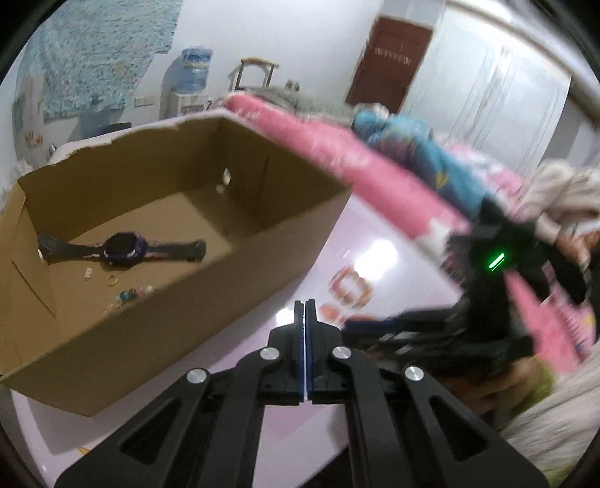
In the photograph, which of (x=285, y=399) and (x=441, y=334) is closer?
(x=285, y=399)

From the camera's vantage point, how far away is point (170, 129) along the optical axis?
214 millimetres

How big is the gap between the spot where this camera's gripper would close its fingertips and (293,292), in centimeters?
11.0

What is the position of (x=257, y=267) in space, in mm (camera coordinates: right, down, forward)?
(-27, 7, 147)

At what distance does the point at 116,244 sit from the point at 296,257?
0.189 metres

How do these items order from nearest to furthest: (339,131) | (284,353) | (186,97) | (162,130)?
1. (284,353)
2. (162,130)
3. (339,131)
4. (186,97)

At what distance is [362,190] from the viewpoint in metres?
0.386

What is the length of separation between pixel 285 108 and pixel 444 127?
7.173 feet

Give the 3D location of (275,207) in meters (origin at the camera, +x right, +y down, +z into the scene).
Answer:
(-0.028, -0.054, 0.257)

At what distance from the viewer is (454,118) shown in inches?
66.90

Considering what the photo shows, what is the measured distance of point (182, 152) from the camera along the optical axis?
247 mm

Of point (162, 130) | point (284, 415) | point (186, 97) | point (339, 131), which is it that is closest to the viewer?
point (284, 415)

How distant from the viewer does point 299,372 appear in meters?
0.072

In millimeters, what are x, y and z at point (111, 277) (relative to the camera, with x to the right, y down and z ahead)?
(-190, 22, 175)

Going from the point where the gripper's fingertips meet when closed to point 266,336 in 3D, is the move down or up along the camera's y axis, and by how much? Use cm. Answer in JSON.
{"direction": "down", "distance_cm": 3.7}

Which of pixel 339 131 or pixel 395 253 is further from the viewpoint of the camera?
pixel 339 131

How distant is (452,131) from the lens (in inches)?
70.28

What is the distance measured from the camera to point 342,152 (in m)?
0.467

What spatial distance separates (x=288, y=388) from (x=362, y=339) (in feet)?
0.241

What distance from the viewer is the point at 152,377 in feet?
0.456

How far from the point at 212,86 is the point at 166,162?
181.2 centimetres

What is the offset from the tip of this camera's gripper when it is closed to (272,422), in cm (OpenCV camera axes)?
(-2.2, 9.5, 1.7)

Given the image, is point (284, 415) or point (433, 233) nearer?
point (284, 415)

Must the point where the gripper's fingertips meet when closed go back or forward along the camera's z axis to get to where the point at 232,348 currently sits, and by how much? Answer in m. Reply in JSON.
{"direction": "forward", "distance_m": 0.049}

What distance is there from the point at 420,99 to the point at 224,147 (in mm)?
2637

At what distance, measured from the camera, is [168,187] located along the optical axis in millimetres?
264

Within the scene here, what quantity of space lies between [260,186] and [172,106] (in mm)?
1687
